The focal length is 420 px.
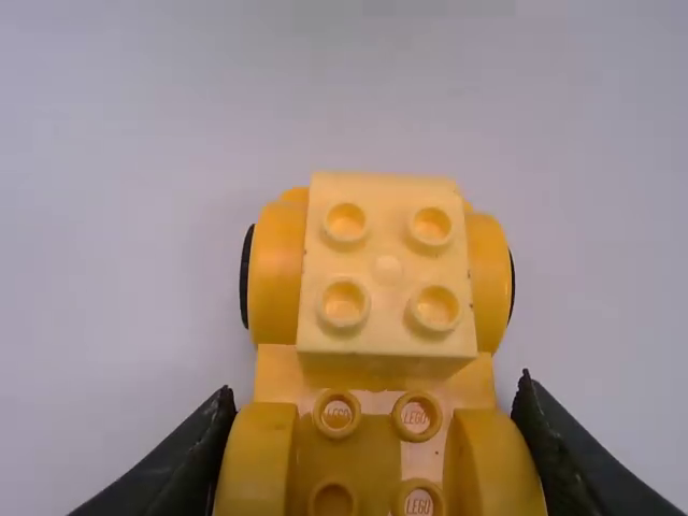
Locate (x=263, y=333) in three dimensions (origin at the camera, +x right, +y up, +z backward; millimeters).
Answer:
(-18, -15, -85)

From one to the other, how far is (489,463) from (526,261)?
7.5 cm

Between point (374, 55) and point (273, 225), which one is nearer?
point (273, 225)

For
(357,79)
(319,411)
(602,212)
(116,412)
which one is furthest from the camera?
(357,79)

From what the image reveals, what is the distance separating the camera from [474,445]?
0.071 metres

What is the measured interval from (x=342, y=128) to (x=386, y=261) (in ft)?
0.270

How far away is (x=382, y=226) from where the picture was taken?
78 millimetres

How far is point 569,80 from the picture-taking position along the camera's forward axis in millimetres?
155

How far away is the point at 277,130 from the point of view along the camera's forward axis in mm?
142

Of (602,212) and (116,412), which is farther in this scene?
(602,212)

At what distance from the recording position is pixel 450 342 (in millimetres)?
71

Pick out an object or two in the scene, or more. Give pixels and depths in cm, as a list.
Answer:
- pale yellow brick (387,270): 7.4 cm

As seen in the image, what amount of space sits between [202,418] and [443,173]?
0.330 feet

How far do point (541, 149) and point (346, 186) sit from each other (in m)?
0.091

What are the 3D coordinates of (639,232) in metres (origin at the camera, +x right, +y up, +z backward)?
(0.089, 0.009, -0.129)

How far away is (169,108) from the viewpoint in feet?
0.481

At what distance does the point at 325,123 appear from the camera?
0.144 m

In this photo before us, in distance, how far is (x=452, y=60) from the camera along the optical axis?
0.518ft
